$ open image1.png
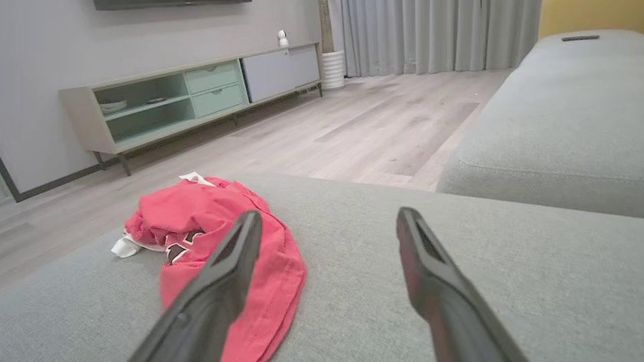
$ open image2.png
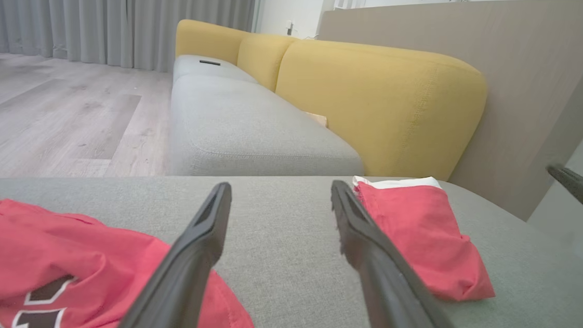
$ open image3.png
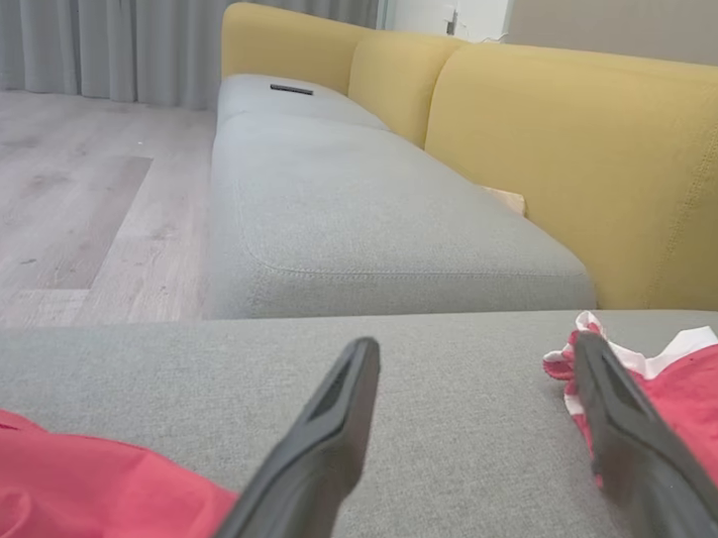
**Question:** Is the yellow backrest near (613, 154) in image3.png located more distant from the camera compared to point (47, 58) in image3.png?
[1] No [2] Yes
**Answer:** [1] No

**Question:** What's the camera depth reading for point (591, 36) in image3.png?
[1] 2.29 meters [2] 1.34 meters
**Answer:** [2] 1.34 meters

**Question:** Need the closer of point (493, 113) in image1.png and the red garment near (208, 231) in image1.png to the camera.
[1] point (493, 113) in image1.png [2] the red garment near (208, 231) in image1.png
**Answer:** [2] the red garment near (208, 231) in image1.png

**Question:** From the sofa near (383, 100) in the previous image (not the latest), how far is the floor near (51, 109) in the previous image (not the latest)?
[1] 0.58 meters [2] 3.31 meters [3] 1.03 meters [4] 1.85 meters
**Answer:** [4] 1.85 meters

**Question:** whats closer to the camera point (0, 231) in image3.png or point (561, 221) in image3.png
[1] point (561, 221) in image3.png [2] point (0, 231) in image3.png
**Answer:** [1] point (561, 221) in image3.png

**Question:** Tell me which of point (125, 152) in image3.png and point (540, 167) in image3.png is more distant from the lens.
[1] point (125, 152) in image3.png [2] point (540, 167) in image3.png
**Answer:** [1] point (125, 152) in image3.png

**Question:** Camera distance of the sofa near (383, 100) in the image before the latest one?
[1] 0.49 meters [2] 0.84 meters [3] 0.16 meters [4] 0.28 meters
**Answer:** [2] 0.84 meters

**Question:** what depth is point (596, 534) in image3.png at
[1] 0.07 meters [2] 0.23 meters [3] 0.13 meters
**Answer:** [2] 0.23 meters

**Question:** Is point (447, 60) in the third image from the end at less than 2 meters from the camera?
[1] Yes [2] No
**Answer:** [2] No

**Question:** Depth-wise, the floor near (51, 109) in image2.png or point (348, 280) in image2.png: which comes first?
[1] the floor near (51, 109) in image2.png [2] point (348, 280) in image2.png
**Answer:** [2] point (348, 280) in image2.png

